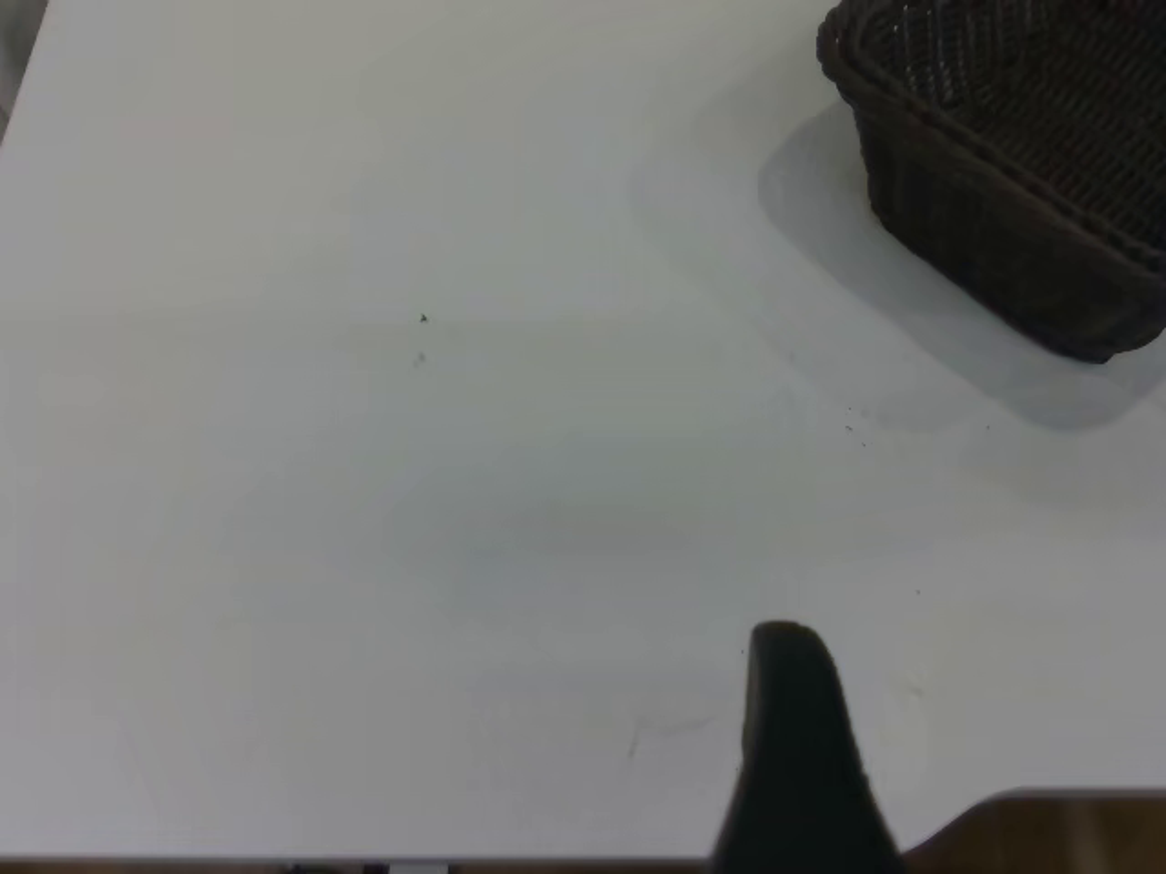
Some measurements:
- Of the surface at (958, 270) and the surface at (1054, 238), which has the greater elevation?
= surface at (1054, 238)
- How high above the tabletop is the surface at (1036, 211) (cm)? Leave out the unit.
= 9.5
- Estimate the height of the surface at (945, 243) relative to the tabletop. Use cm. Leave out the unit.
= 2.9
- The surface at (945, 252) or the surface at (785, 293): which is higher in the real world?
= surface at (945, 252)
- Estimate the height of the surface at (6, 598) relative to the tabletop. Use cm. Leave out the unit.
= 0.0
